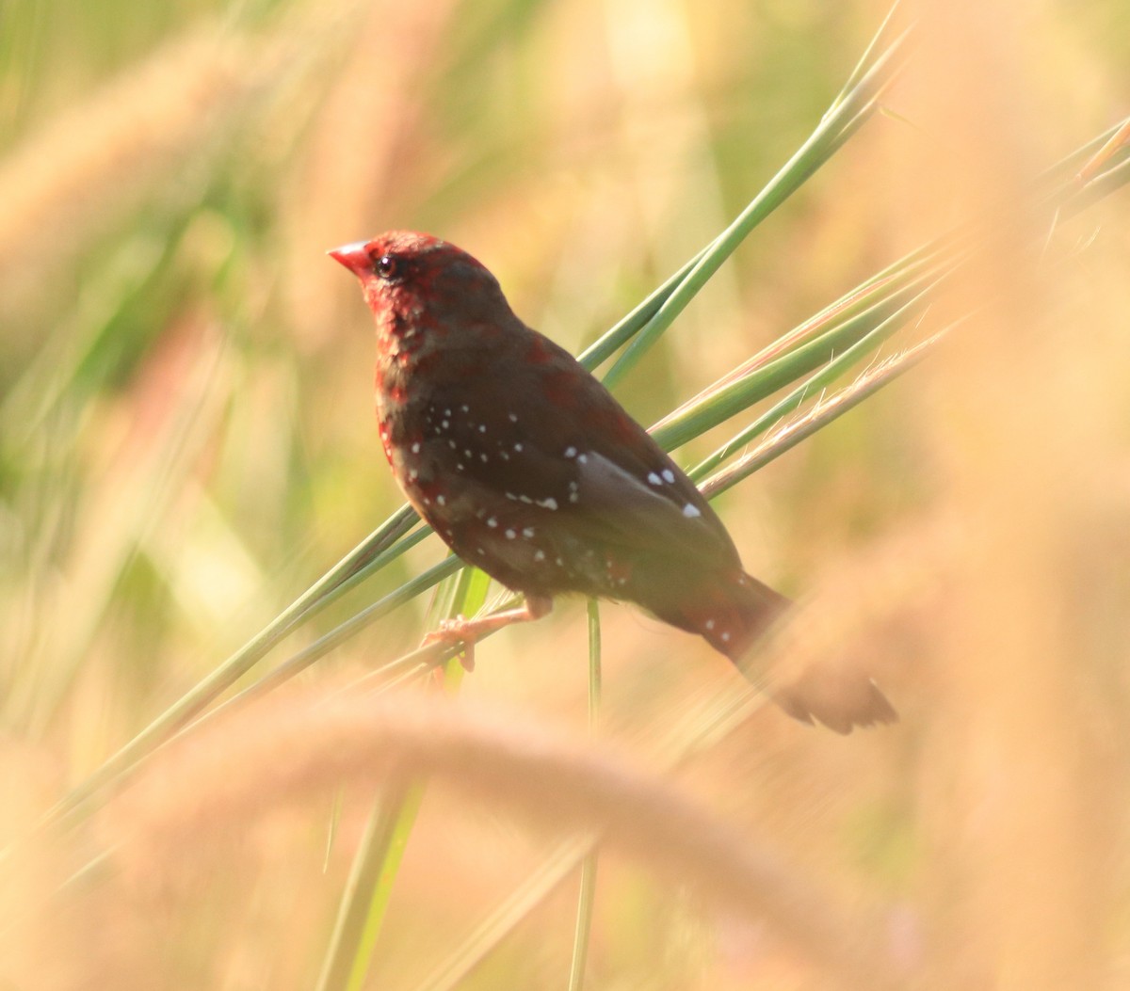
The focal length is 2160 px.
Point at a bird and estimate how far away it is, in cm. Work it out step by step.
Position in the image: (549, 470)
Endpoints: (328, 253), (847, 731)
Size in pixels = √((847 - 328)² + (731 - 253)²) = 706 px
Actual size ≈ 9.6 cm
Depth = focal length × actual size / size in pixels = 2160 × 9.6 / 706 = 29.4 cm
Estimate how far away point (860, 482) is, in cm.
30.4
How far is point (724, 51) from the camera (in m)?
0.336
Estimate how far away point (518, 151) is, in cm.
31.5
